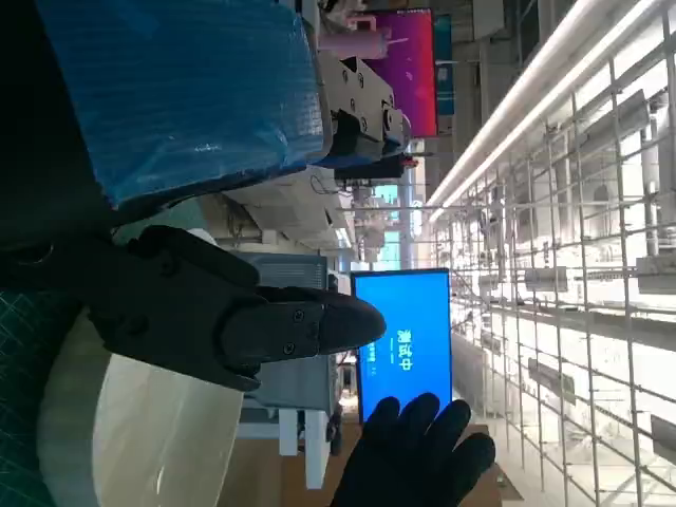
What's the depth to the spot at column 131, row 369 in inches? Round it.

Around 13 inches

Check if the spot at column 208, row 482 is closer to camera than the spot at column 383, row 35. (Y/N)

Y

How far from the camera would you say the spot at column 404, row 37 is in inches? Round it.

Around 67 inches

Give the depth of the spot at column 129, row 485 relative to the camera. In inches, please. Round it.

Around 12 inches

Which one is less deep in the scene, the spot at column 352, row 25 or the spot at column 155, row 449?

The spot at column 155, row 449

